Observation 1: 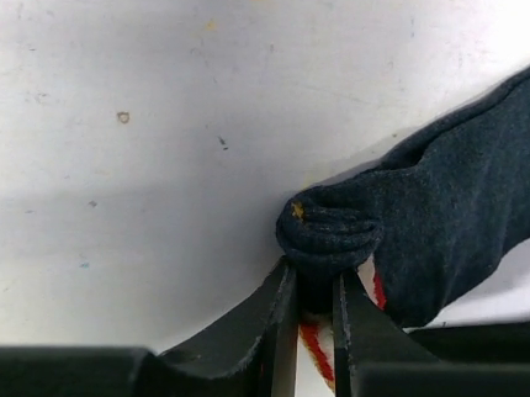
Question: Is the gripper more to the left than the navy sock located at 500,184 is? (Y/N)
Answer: Y

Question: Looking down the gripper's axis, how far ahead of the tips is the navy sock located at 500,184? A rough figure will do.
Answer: 5 centimetres

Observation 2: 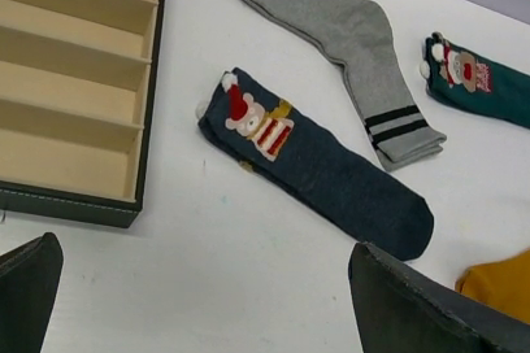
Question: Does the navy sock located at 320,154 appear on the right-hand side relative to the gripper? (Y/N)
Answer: Y

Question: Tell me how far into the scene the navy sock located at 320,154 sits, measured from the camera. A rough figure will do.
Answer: 47 centimetres

